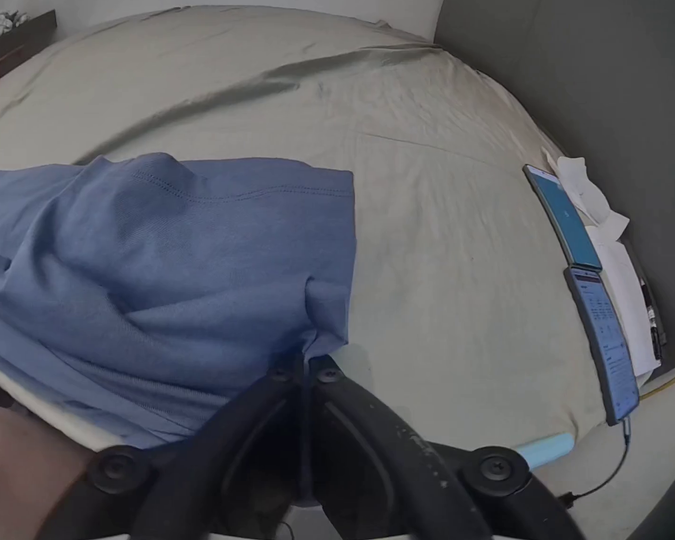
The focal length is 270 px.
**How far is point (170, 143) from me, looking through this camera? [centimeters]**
It's about 18.2 centimeters away.

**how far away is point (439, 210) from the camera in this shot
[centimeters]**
It's roughly 20.4 centimeters from the lens.

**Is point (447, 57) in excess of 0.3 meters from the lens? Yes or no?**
Yes.

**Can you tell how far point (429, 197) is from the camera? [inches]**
8.3 inches or so.

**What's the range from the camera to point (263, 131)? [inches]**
Point (263, 131) sits about 8.4 inches away.

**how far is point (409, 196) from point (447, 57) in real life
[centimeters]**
Straight line: 85.4 centimeters.

